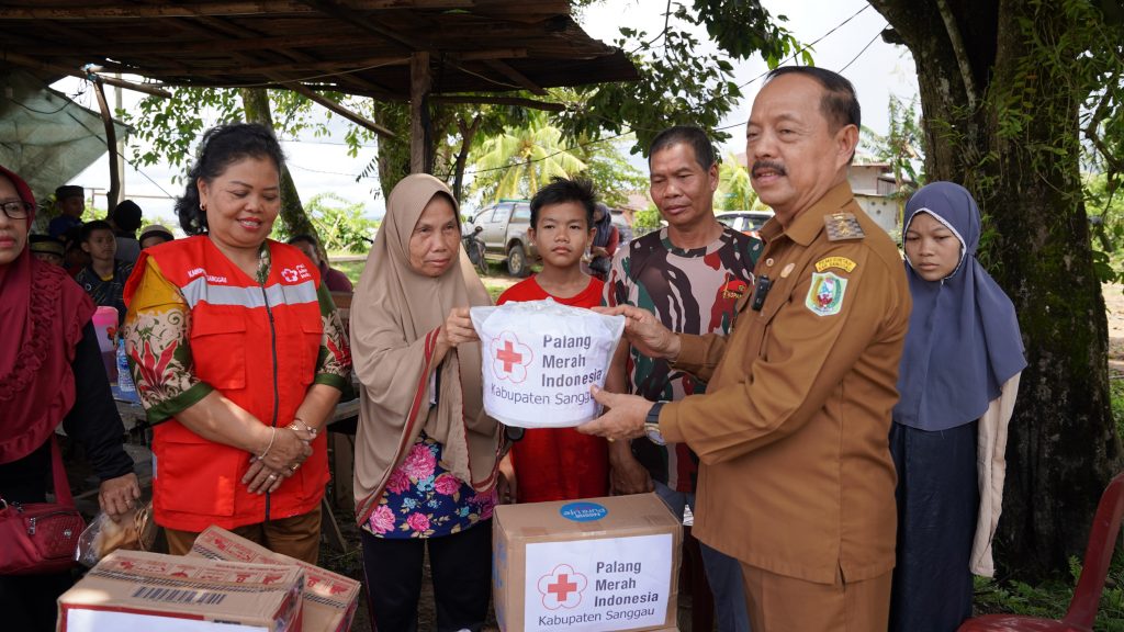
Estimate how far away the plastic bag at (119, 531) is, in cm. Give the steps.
Endpoints: (76, 549), (154, 524)
True size ~ 23.7 cm
Apparent size = sqrt((154 - 76)**2 + (549 - 524)**2) = 82 px
Focal length ~ 780 px
Depth = focal length * true size / apparent size = 780 * 23.7 / 82 = 225.4 cm
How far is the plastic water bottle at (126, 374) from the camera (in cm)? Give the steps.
Endpoints: (118, 338), (134, 403)
True size ~ 28.9 cm
Apparent size = sqrt((134 - 118)**2 + (403 - 338)**2) = 67 px
Depth = focal length * true size / apparent size = 780 * 28.9 / 67 = 336.4 cm
